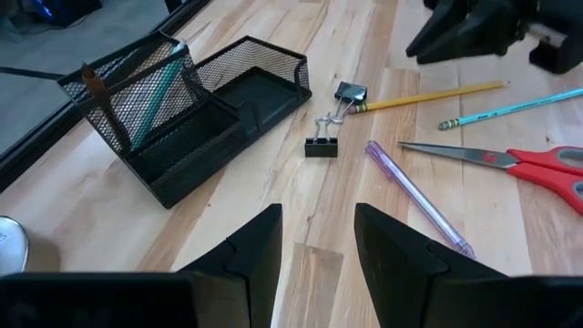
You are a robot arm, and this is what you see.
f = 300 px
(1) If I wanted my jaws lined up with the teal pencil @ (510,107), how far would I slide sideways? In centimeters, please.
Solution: About 21.8cm right.
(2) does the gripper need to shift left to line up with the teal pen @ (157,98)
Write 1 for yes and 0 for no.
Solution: 1
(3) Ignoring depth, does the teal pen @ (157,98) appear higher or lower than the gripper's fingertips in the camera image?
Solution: In the camera image, the teal pen @ (157,98) appears higher than the gripper's fingertips.
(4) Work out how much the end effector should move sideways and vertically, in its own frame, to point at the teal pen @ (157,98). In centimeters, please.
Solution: It's 13.4cm left and 2.3cm up.
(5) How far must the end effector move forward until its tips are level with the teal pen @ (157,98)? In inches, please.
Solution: The teal pen @ (157,98): 6.8in.
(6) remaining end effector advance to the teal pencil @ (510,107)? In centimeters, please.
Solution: 21.5cm more.
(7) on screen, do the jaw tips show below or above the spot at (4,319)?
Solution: In the 2D image, the jaw tips are above the spot at (4,319).
